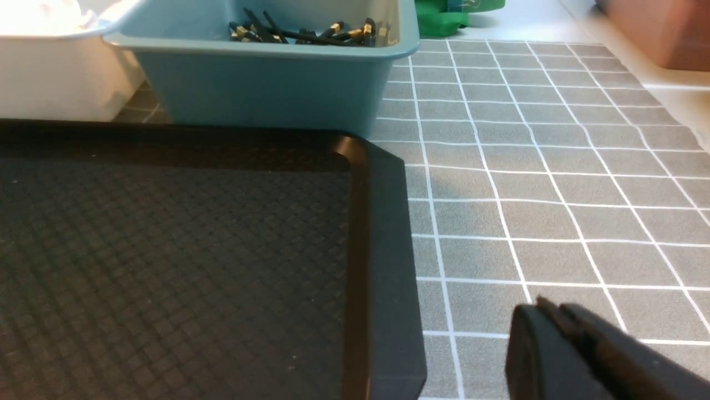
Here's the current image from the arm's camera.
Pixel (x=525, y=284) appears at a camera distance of 30.8 centimeters.
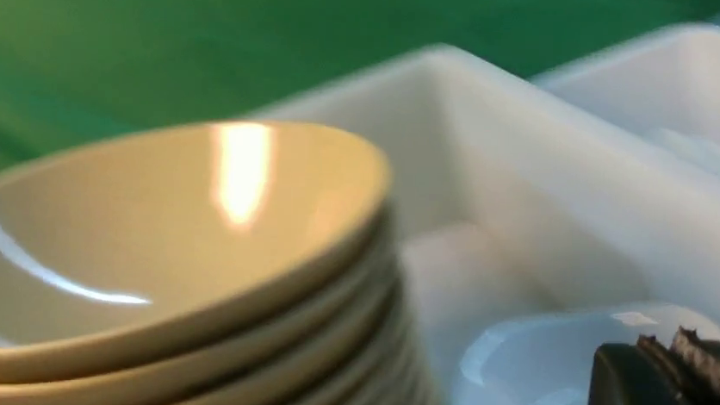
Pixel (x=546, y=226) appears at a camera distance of 53.2 centimeters.
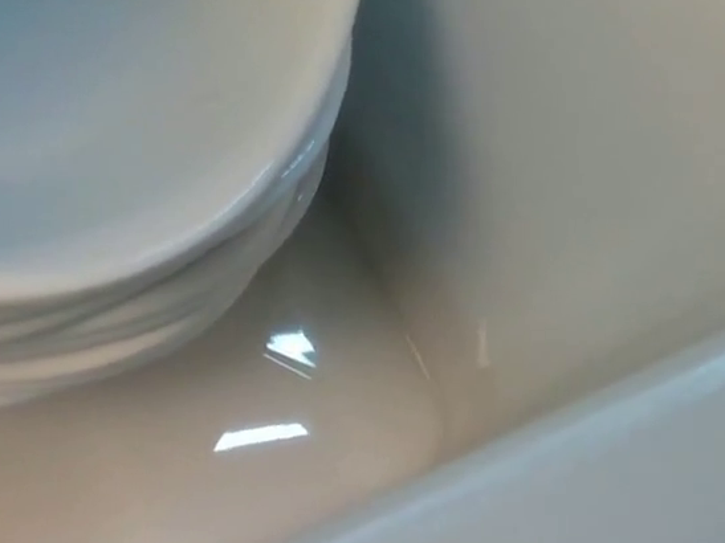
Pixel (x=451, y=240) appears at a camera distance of 24.7 centimeters.
